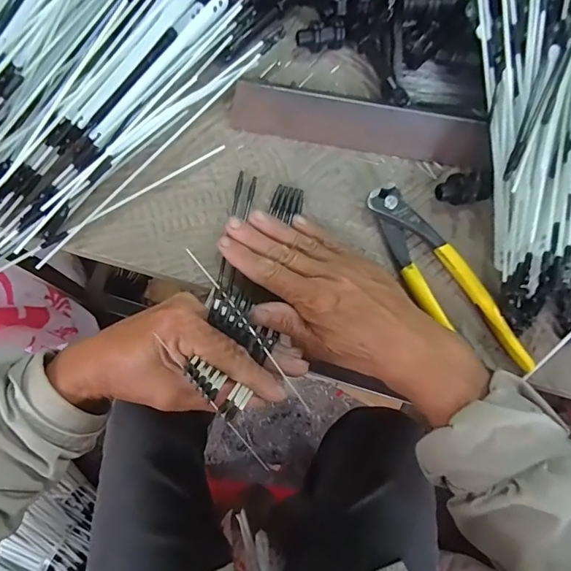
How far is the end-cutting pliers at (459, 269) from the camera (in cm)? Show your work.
Opposite edges: (371, 190), (534, 363)
Actual size parallel to the image plane ≈ 17.2 cm
Size in pixels = √((534 - 371)² + (363 - 190)²) = 238 px
Focal length ≈ 440 px
Distance from the camera = focal length × actual size / size in pixels = 440 × 17.2 / 238 = 31.8 cm
